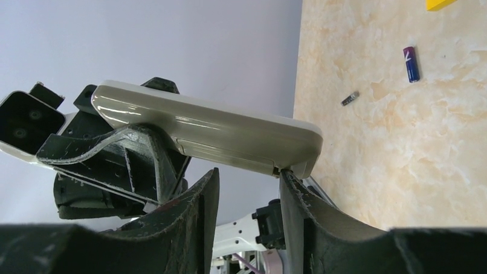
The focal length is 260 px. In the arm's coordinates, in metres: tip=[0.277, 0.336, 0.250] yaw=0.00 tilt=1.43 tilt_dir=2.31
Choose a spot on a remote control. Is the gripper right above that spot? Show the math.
Remote control: at (205, 132)
Where the gripper would land: (256, 173)
Offset right in the picture ≈ 0.004 m
Offset up in the picture ≈ 0.024 m
Picture right, in the arm's axes = (cos(yaw), sin(yaw)) = (cos(0.00), sin(0.00)) = (1.000, 0.000)
Picture up, in the arm's axes = (-sin(yaw), cos(yaw)) = (0.000, 1.000)
Move = offset right * picture right + offset up * picture up = 0.004 * (1.000, 0.000) + 0.024 * (0.000, 1.000) = (0.004, 0.024) m
Goal = tip + move = (0.277, 0.336) + (0.004, 0.024) = (0.281, 0.360) m
Length of the move = sqrt(0.004^2 + 0.024^2) = 0.024 m
Lined up (within 0.02 m)? 0.024 >= 0.02, so no
